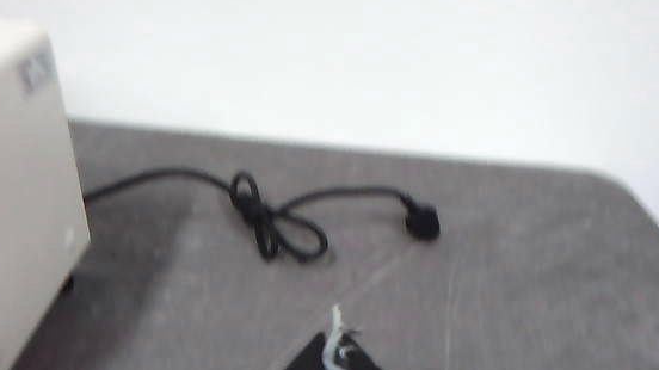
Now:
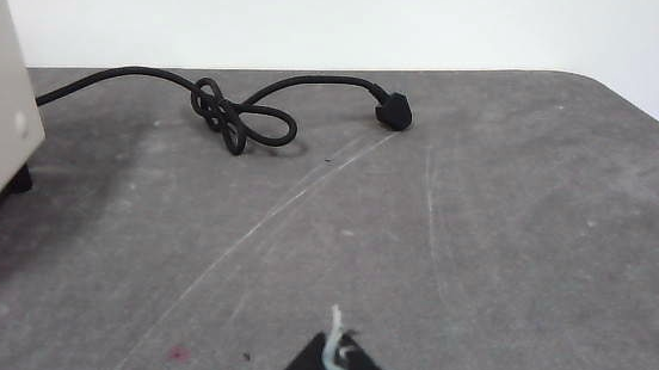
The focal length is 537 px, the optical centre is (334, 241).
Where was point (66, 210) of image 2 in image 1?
[103, 322]
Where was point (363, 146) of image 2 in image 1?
[389, 257]
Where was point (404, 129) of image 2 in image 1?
[431, 239]
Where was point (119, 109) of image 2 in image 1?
[160, 187]
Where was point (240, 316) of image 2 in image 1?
out of view
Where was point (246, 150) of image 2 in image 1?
[278, 256]
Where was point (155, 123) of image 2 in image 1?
[193, 208]
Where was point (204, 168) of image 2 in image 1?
[236, 276]
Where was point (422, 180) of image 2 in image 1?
[442, 312]
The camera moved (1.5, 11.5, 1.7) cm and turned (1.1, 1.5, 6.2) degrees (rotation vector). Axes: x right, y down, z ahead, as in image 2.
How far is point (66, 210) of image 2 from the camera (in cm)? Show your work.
Same point in image 1: (103, 322)
Lens distortion: small
Without the rotation = (103, 322) rotated by (-1.1, -1.5, -6.2) degrees = (96, 359)
Shift in y = 359 − 210 = 149 px
Pixels from centre = 359 − 241 = 118 px
Depth = (focal length × move down − pixels from centre × move ahead) ÷ shift = (537 × 11.5 − 118 × 1.7) ÷ 149 = (6175.5 − 200.6) ÷ 149 = 5974.9 ÷ 149 = 40.1 cm
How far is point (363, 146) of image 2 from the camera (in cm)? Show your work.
Same point in image 1: (389, 257)
Lens distortion: small
Without the rotation = (389, 257) rotated by (-1.1, -1.5, -6.2) degrees = (377, 262)
Shift in y = 262 − 146 = 116 px
Pixels from centre = 262 − 241 = 21 px
Depth = (focal length × move down − pixels from centre × move ahead) ÷ shift = (537 × 11.5 − 21 × 1.7) ÷ 116 = (6175.5 − 35.7) ÷ 116 = 6139.8 ÷ 116 = 52.9 cm
